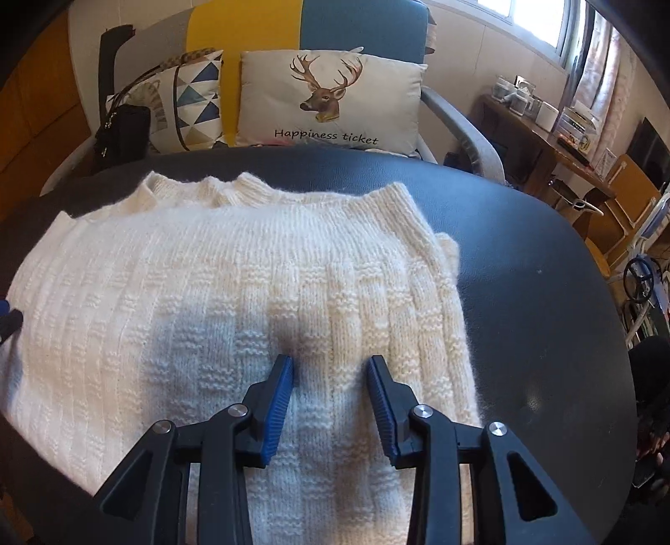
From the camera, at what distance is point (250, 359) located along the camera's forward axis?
12.2 cm

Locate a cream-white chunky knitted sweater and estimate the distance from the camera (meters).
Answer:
(235, 294), 0.136 meters

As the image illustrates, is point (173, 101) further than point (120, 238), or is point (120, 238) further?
point (173, 101)

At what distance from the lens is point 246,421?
0.07 m

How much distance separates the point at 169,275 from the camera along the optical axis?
0.14 metres

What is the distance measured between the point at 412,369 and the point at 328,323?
1.97 inches

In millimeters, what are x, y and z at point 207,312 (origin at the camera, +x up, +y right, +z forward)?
(-11, -66, 130)

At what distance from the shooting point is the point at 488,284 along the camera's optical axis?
0.19 metres

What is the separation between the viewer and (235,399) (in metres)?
0.11

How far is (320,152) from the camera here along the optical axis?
278 mm

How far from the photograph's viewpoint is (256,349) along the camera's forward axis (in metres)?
0.12

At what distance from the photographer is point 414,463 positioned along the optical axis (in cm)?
6.5

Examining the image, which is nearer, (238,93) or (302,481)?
(302,481)

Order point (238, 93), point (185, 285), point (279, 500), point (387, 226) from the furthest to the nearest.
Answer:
point (238, 93) → point (387, 226) → point (185, 285) → point (279, 500)

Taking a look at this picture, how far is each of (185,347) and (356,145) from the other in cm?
67.0

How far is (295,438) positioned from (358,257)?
0.11m

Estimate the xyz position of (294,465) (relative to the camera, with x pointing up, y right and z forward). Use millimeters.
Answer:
(-83, -17, 104)

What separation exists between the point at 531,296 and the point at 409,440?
0.21 metres
